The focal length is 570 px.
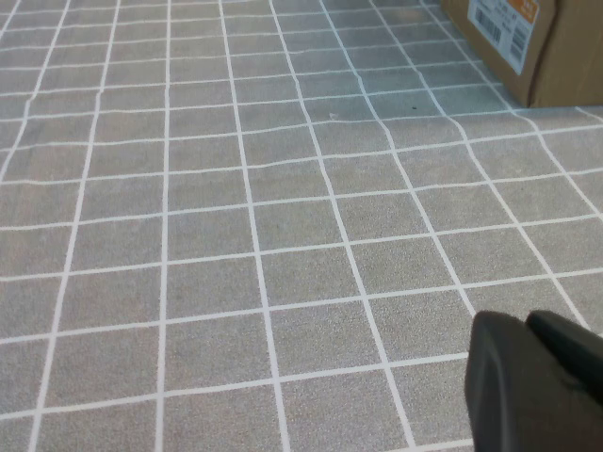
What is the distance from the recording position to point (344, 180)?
346 millimetres

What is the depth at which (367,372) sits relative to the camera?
0.248 metres

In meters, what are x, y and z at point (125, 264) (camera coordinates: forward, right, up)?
(0.295, -0.089, -0.013)

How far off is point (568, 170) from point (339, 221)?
0.495 feet

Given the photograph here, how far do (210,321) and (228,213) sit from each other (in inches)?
3.04

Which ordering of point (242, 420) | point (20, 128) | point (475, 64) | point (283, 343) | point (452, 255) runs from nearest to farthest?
point (242, 420) < point (283, 343) < point (452, 255) < point (20, 128) < point (475, 64)

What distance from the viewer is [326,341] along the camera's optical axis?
0.260 meters

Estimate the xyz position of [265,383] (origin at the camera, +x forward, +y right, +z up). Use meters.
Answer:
(0.244, -0.014, -0.062)

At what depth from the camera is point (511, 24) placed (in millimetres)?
401

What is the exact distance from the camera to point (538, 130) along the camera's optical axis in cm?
38.7

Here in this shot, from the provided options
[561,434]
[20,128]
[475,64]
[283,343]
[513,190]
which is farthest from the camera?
[475,64]

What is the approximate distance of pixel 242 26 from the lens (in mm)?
500

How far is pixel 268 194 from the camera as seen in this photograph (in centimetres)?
33.6

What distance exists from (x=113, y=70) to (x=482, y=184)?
0.288 meters

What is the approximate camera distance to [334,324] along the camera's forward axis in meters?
0.267

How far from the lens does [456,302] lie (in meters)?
0.277

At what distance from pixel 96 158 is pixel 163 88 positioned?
9.2 cm

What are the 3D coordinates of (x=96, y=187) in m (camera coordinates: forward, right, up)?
(0.340, -0.119, 0.030)

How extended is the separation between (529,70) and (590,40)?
3.9cm

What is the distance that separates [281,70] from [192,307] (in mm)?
240

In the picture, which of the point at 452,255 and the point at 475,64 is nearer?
the point at 452,255

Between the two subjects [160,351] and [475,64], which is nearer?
[160,351]

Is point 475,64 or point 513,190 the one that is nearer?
point 513,190
